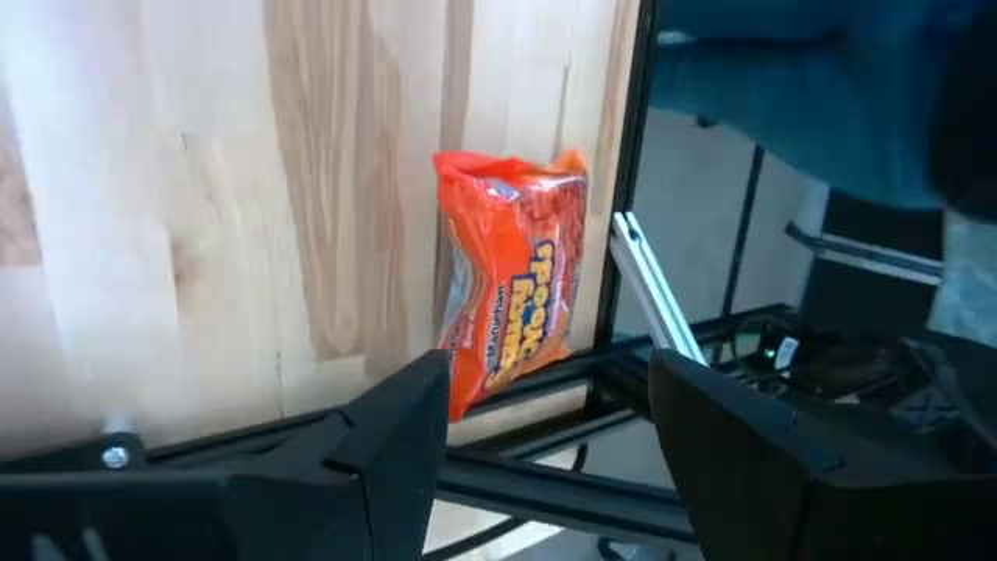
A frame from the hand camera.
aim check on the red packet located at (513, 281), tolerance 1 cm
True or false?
false
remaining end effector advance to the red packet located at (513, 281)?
14 cm
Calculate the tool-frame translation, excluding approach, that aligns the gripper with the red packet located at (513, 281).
left: 1 cm, then down: 3 cm
